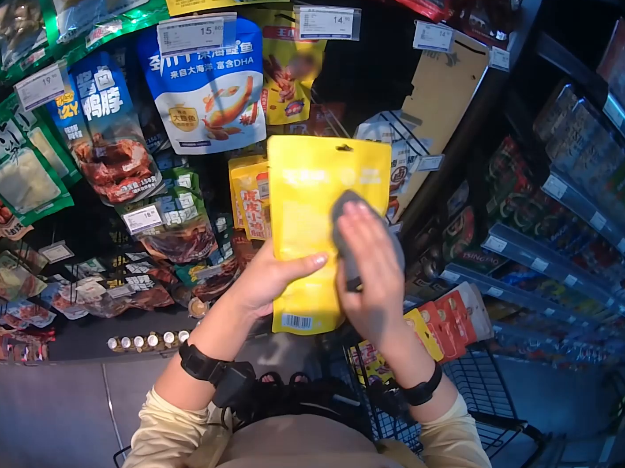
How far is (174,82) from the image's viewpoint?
0.30 meters

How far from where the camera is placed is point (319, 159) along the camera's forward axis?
272 mm

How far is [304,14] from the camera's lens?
217mm

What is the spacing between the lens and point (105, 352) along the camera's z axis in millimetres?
1110

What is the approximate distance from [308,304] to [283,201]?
13.2cm

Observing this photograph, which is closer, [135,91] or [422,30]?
[422,30]

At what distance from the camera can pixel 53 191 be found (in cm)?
31.9

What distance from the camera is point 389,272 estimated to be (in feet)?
0.90

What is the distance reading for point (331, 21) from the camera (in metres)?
0.23

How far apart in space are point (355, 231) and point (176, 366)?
0.883 feet

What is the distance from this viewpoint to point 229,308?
0.952ft

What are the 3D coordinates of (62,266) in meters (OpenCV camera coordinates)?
(-0.926, 0.124, 0.682)

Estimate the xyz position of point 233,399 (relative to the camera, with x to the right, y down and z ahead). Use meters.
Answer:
(-0.092, 0.200, 0.272)

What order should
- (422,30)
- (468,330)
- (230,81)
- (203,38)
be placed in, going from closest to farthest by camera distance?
(203,38)
(422,30)
(230,81)
(468,330)

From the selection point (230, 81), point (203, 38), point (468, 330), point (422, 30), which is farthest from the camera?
point (468, 330)

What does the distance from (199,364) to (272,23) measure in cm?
52.1

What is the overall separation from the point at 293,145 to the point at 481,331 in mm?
711

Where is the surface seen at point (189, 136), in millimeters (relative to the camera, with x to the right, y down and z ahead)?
(-204, -165, 400)

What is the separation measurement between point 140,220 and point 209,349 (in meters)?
0.26

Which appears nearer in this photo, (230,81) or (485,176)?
(230,81)

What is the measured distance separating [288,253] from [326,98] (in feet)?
1.64

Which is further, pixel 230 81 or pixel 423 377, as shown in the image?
pixel 230 81

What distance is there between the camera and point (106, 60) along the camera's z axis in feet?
0.71
